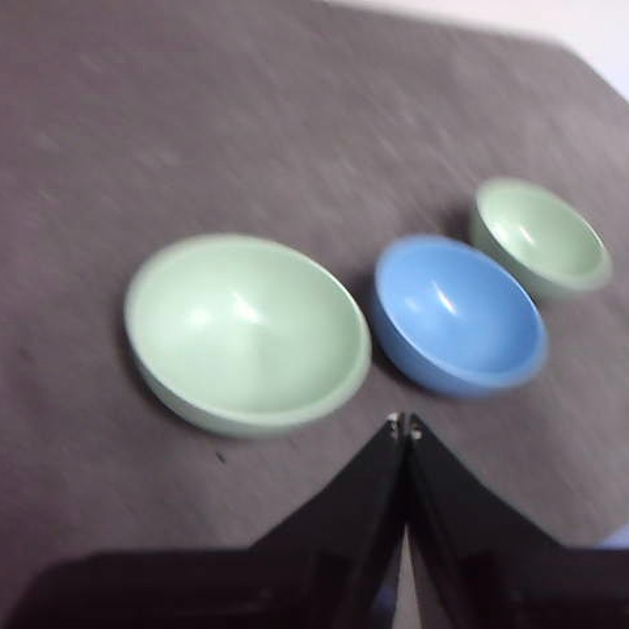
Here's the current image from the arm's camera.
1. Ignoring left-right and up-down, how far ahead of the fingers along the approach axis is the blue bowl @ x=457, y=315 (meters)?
Looks like 0.35 meters.
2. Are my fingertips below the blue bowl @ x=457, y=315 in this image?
Yes.
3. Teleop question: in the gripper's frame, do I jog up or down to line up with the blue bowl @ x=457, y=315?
It's down.
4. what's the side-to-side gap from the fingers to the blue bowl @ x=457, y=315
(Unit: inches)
That's 2 inches to the right.
